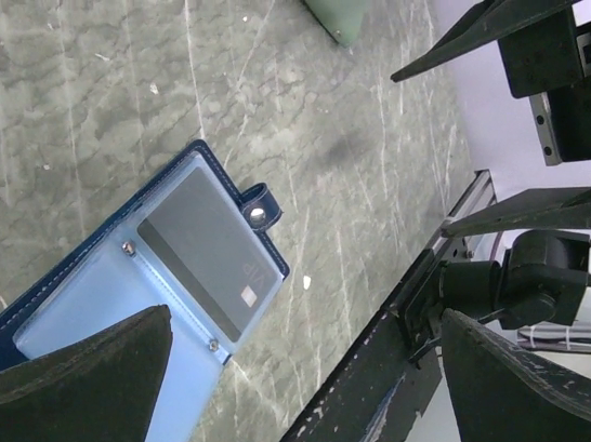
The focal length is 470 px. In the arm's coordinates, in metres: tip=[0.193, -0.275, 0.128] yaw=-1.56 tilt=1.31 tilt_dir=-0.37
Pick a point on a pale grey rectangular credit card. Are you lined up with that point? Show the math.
Pale grey rectangular credit card: pixel (195, 231)
Spot straight below the gripper: (107, 329)
Offset right in the picture ~ 0.033 m
Offset up in the picture ~ 0.054 m
Picture right, in the arm's axes = (cos(yaw), sin(yaw)) = (cos(-1.56), sin(-1.56)) = (0.011, -1.000)
Picture up, in the arm's axes = (-sin(yaw), cos(yaw)) = (1.000, 0.011)
Move = offset right * picture right + offset up * picture up = 0.033 * (0.011, -1.000) + 0.054 * (1.000, 0.011) = (0.054, -0.032) m
New position = tip + move = (0.193, -0.275) + (0.054, -0.032) = (0.247, -0.307) m
Distance to move = sqrt(0.054**2 + (-0.032)**2) = 0.063 m
Lined up (within 0.02 m)? 0.063 >= 0.02, so no
